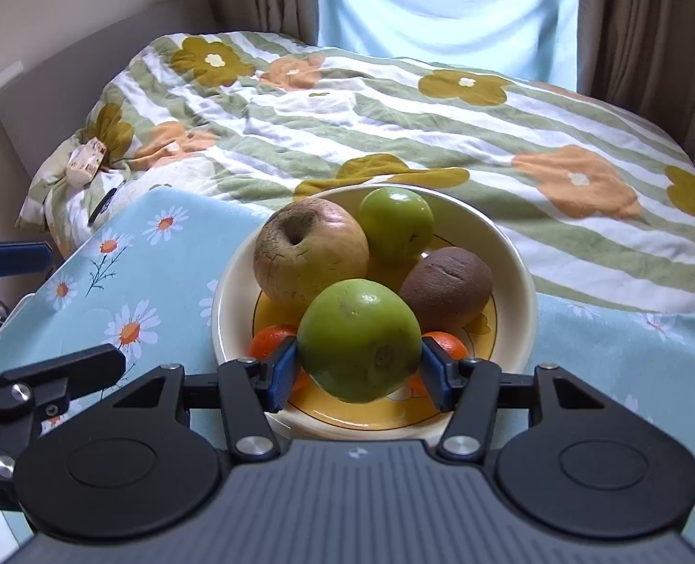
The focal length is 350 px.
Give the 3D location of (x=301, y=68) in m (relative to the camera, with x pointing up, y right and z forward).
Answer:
(0.739, -0.164, 1.055)

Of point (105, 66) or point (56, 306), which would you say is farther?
point (105, 66)

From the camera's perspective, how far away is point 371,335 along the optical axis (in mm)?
119

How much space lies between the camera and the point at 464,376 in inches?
3.94

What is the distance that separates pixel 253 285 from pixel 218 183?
0.522 m

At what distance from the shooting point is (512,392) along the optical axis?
88 millimetres

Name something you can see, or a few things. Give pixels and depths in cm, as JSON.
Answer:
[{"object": "brown fruit", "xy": [447, 289], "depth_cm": 19.8}, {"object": "flowered bedspread", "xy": [400, 121], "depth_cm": 76.9}, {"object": "green apple", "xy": [360, 341], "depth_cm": 11.8}, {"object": "daisy cloth", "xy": [131, 272], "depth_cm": 29.1}, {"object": "bowl", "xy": [518, 272], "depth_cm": 20.5}, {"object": "wrinkled apple", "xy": [310, 249], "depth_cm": 19.2}]

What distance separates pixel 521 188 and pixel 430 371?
54.6 cm

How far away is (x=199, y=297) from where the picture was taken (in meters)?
0.265

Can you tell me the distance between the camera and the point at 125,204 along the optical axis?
65.6 cm

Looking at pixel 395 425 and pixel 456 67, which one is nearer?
pixel 395 425

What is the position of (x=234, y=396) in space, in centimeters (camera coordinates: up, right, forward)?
(-2.8, -2.7, 8.0)

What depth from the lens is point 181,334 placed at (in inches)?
9.60

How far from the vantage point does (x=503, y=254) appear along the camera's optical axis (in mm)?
218

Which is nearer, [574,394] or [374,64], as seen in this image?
[574,394]

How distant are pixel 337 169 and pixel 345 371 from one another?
0.621 meters

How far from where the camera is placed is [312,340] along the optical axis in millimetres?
124

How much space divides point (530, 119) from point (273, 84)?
0.801 meters
